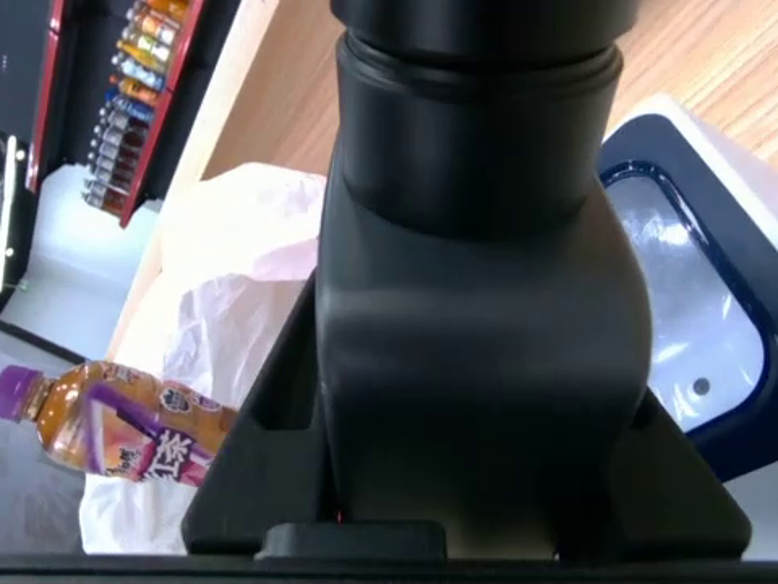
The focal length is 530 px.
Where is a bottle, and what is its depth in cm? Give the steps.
Position in the image: (130, 427)
Opposite edges: (89, 472), (124, 367)
Span in the image = sqrt((124 - 89)^2 + (472 - 367)^2) = 111 px
Real span ≈ 5.9 cm
Depth = focal length * real span / span in the image = 530 * 5.9 / 111 = 28.2 cm
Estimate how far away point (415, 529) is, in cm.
6.2
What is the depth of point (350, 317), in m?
0.058
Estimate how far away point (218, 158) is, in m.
0.372
